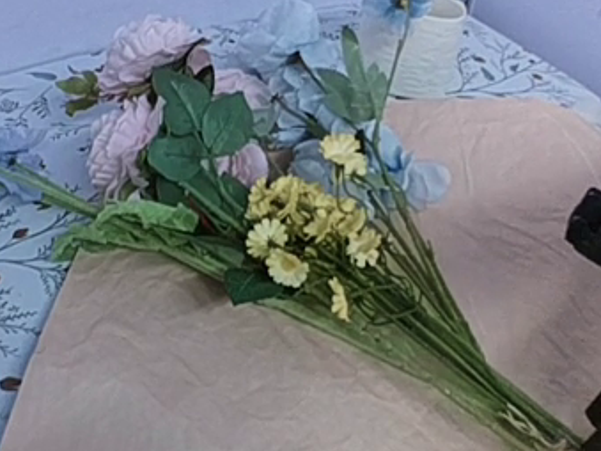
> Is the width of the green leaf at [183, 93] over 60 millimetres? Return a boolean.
False
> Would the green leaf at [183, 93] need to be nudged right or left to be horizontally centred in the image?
Right
